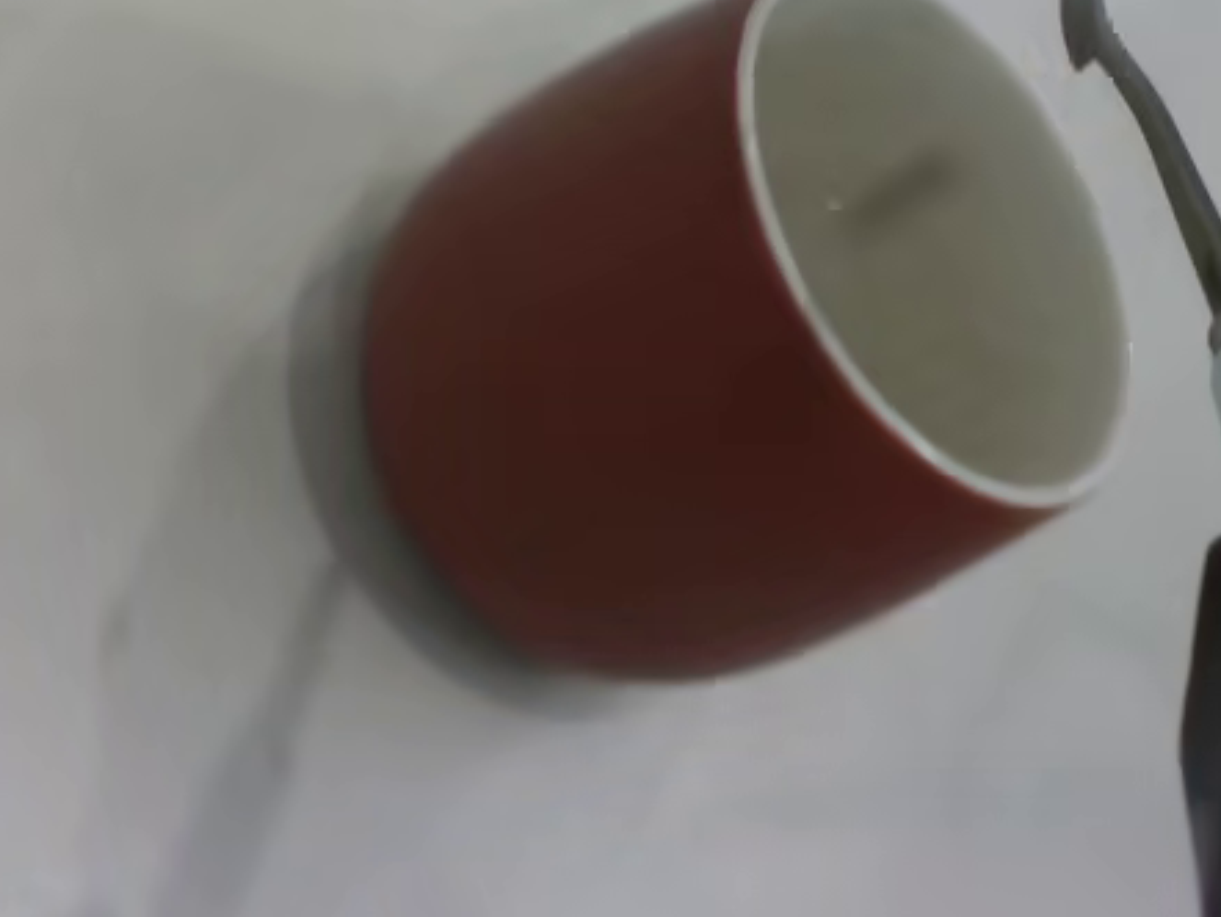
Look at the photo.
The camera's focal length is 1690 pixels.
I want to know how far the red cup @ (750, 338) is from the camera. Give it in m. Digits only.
0.200

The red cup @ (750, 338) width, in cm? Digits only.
11.2

